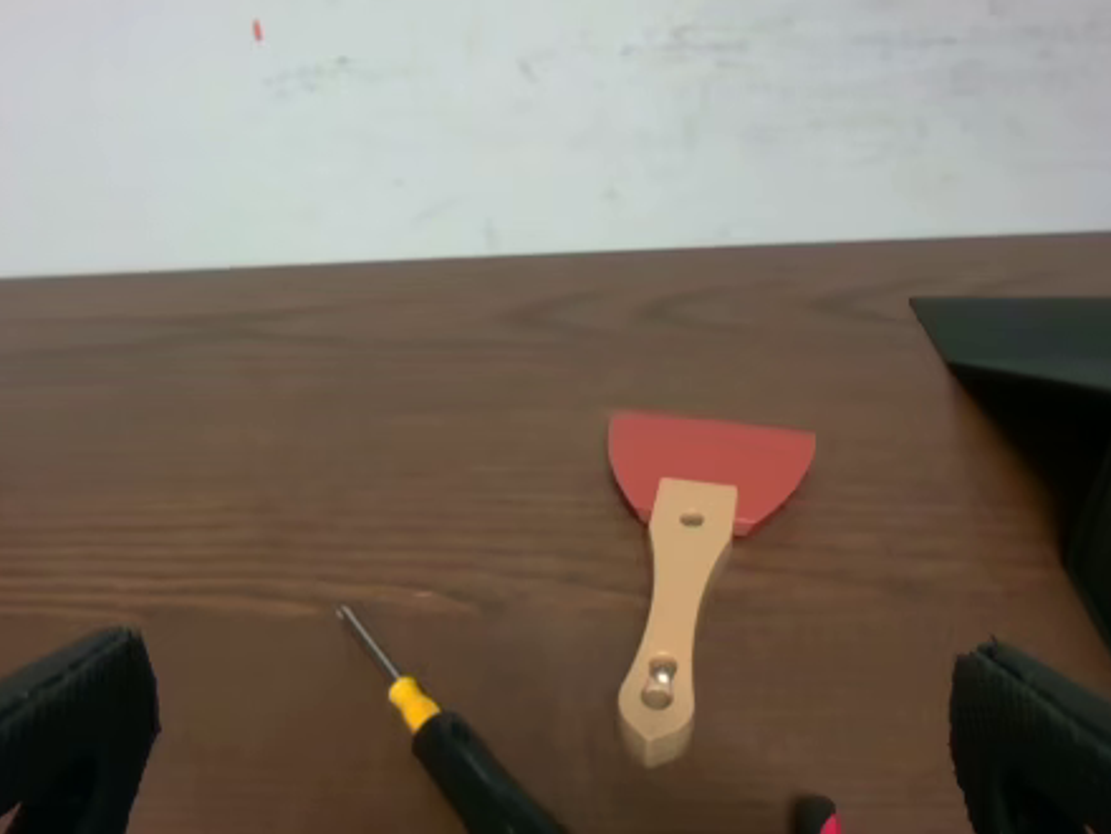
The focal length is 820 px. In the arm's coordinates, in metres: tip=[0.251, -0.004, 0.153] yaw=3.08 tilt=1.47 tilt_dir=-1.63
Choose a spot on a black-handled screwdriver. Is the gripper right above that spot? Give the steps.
Black-handled screwdriver: at (440, 744)
Going straight down, the gripper lands: below the image
Gap right in the image ≈ -0.044 m
Gap up in the image ≈ 0.097 m
Image right, in the arm's axes = (cos(yaw), sin(yaw)) = (cos(3.08), sin(3.08)) = (-0.998, 0.062)
Image up, in the arm's axes = (-sin(yaw), cos(yaw)) = (-0.062, -0.998)
Move = gap right × image right + gap up × image up = -0.044 × (-0.998, 0.062) + 0.097 × (-0.062, -0.998) = (0.038, -0.100) m
New position = tip + move = (0.251, -0.004) + (0.038, -0.100) = (0.289, -0.104) m
Length of the move = √(0.038² + (-0.100)²) = 0.107 m
Lined up (within 0.02 m)? 0.107 ≥ 0.02, so no
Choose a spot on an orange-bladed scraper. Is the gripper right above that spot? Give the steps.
Orange-bladed scraper: at (693, 564)
Going straight down, the gripper lands: below the image
Gap right in the image ≈ 0.046 m
Gap up in the image ≈ 0.169 m
Image right, in the arm's axes = (cos(yaw), sin(yaw)) = (cos(3.08), sin(3.08)) = (-0.998, 0.062)
Image up, in the arm's axes = (-sin(yaw), cos(yaw)) = (-0.062, -0.998)
Move = gap right × image right + gap up × image up = 0.046 × (-0.998, 0.062) + 0.169 × (-0.062, -0.998) = (-0.056, -0.166) m
New position = tip + move = (0.251, -0.004) + (-0.056, -0.166) = (0.195, -0.170) m
Length of the move = √((-0.056)² + (-0.166)²) = 0.175 m
Lined up (within 0.02 m)? 0.175 ≥ 0.02, so no
